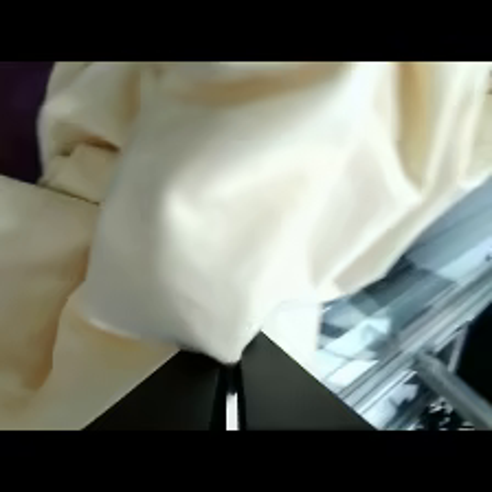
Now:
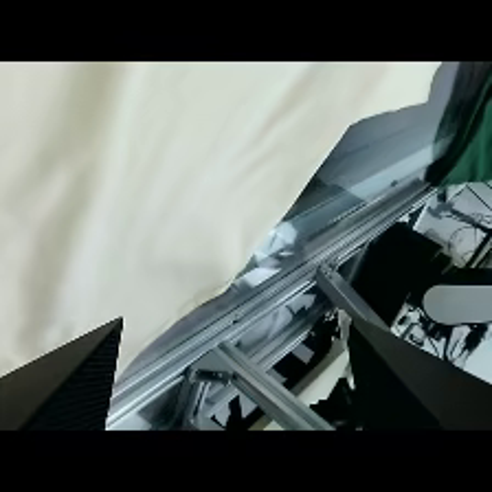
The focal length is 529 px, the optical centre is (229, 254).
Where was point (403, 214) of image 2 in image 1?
out of view
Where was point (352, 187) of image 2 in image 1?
[441, 270]
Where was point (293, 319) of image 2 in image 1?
[398, 411]
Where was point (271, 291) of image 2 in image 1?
[370, 383]
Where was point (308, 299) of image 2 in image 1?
[410, 390]
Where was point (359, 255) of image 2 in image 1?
[458, 340]
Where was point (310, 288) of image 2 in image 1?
[410, 378]
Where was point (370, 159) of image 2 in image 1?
[455, 240]
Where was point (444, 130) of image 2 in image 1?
out of view
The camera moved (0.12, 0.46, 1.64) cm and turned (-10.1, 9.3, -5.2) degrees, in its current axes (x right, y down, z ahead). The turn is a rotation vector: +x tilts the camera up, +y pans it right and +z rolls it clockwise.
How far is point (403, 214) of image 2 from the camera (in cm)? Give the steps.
In image 1: out of view, so can't triangulate
Depth ≈ 74.7 cm
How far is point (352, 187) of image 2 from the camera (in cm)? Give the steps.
In image 1: (441, 270)
Lens distortion: small
Without the rotation = (441, 270) rotated by (10.1, -9.3, 5.2) degrees = (350, 192)
Shift in y = 192 − 187 = 5 px, too small to triangulate
Depth ≈ 56.9 cm
